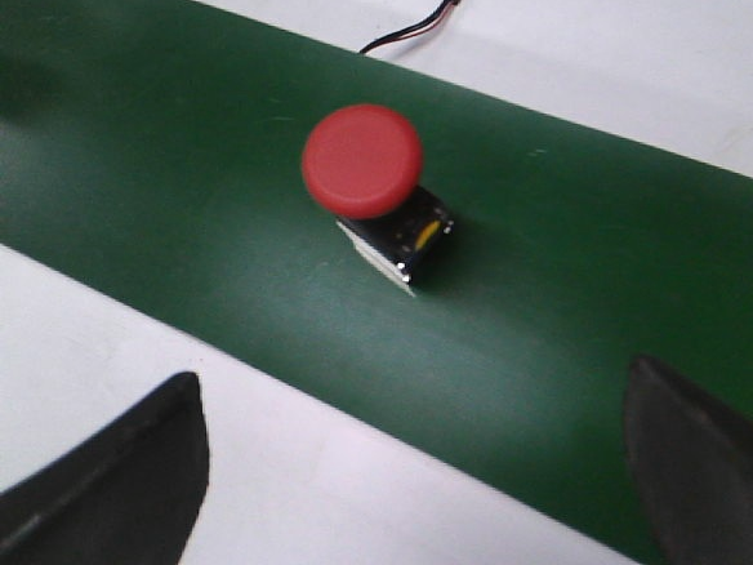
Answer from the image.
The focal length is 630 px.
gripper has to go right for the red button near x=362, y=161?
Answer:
nope
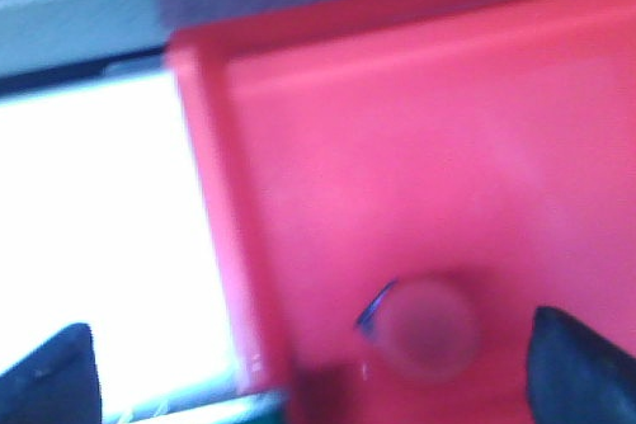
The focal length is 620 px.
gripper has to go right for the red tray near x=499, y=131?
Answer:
yep
